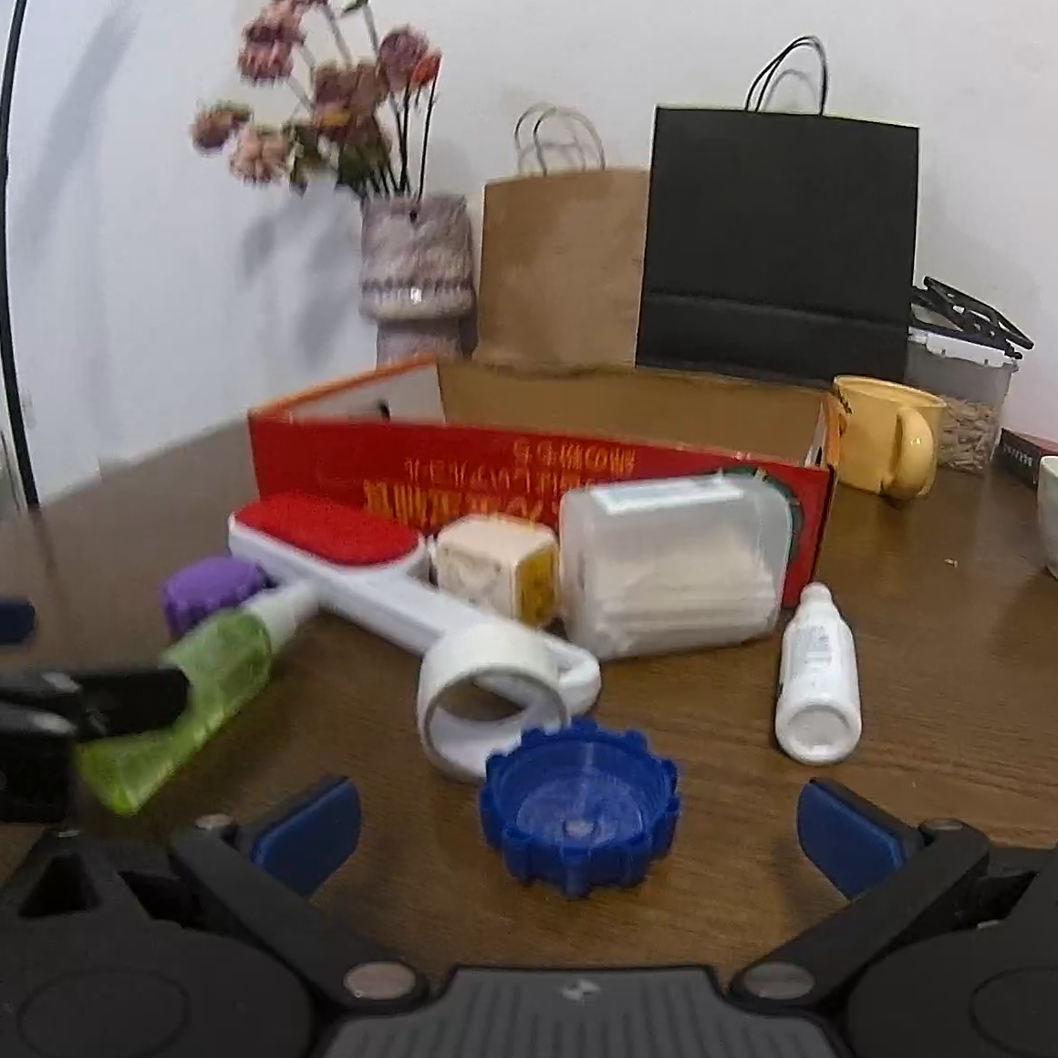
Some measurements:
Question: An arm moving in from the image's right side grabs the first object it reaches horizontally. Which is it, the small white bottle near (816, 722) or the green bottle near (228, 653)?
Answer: The small white bottle.

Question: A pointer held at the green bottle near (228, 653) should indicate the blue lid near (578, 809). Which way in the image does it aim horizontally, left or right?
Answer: Right.

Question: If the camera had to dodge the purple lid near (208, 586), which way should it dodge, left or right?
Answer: Right.

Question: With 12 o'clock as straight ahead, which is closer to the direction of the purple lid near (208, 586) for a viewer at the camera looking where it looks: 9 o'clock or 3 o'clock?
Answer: 9 o'clock.

